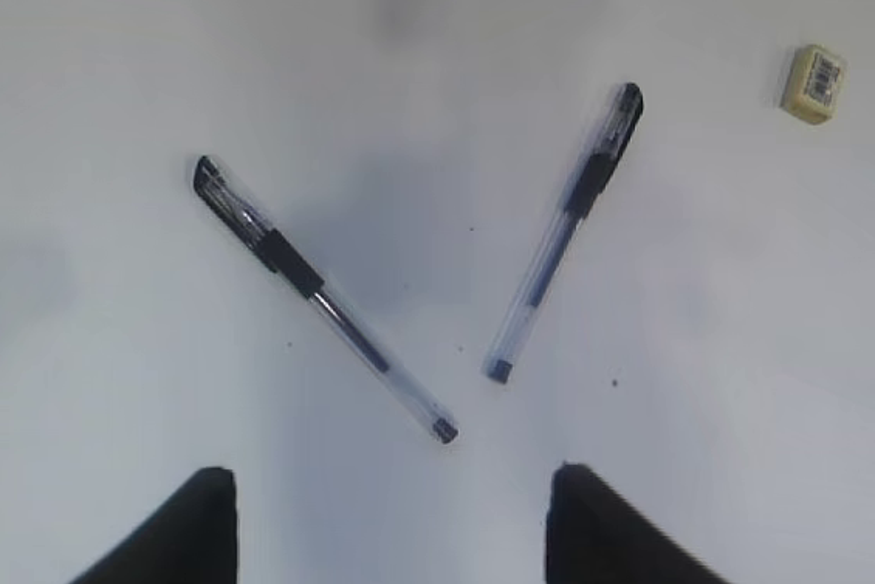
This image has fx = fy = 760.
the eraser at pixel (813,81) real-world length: 3.4 cm
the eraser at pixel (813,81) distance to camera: 36.2 cm
